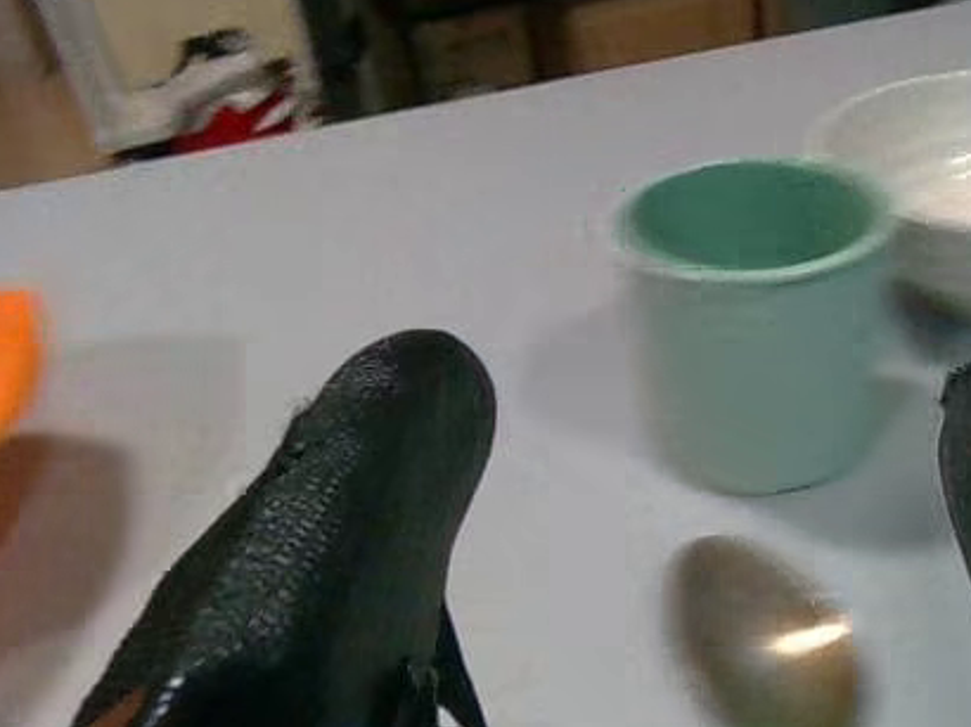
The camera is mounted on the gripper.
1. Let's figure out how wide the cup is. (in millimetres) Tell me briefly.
roughly 69 mm
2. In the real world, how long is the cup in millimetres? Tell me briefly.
104 mm.
